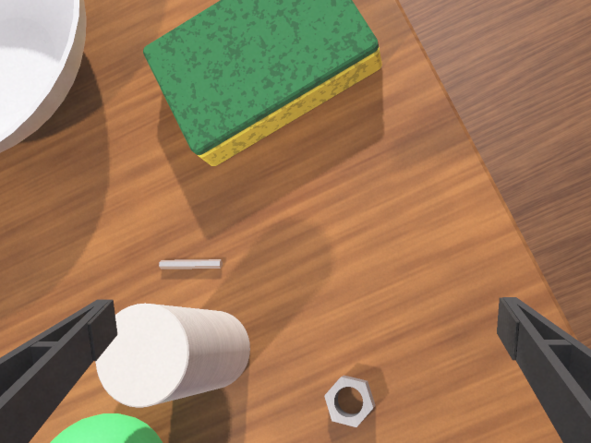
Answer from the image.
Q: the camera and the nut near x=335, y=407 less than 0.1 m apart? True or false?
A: false
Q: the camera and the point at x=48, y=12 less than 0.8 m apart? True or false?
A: true
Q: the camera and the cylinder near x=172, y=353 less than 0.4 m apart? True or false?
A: true
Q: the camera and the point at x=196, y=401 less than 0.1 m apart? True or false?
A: false
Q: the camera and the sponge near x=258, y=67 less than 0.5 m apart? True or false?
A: true
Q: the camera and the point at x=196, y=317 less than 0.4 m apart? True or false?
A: true
